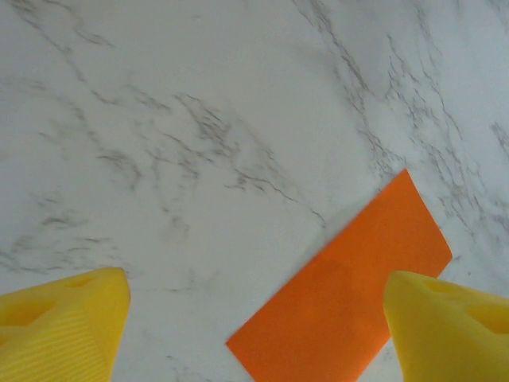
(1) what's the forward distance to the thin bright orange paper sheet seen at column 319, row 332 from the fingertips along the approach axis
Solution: 74 mm.
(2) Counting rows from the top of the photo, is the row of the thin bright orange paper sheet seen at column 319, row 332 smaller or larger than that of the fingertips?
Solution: Larger.
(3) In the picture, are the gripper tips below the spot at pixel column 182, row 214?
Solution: Yes.
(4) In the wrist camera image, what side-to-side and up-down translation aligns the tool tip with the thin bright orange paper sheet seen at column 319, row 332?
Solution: 44 mm right; 124 mm down.
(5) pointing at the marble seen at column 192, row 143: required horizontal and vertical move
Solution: 40 mm left; 5 mm up.
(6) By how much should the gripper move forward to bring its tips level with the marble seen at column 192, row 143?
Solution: 106 mm.
